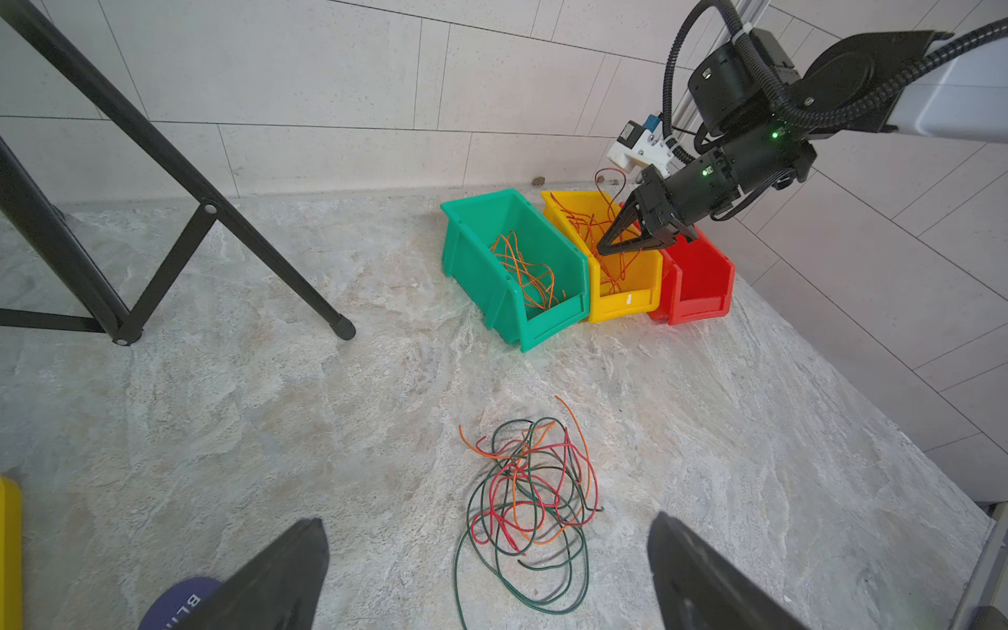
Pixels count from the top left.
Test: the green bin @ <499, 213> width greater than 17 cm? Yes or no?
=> No.
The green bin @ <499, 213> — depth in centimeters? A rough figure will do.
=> 47 cm from the camera.
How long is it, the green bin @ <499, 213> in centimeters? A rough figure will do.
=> I make the green bin @ <499, 213> about 19 cm.
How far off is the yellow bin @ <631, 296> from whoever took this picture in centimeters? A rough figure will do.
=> That's 45 cm.
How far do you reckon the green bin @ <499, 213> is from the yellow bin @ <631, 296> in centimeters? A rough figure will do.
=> Estimated: 20 cm.
